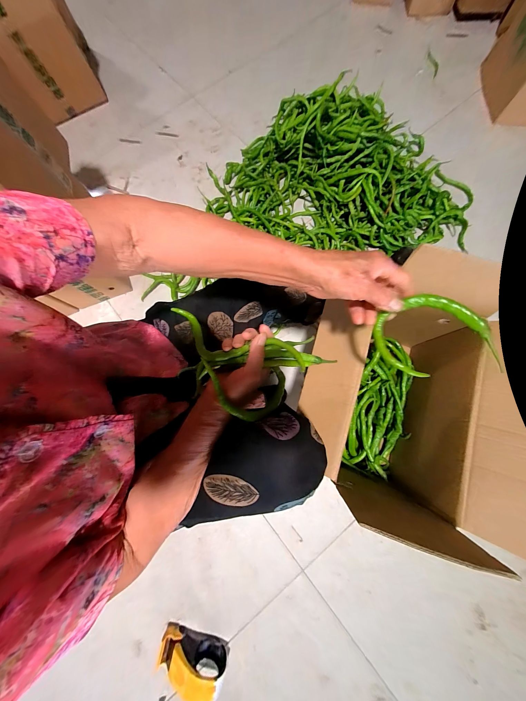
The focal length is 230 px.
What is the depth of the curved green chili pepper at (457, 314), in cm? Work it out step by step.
Endpoints: (372, 335), (491, 335)
Physical span ~ 14.9 cm
Apparent span = 491 - 372 = 119 px
Depth = focal length * physical span / apparent span = 230 * 14.9 / 119 = 28.8 cm
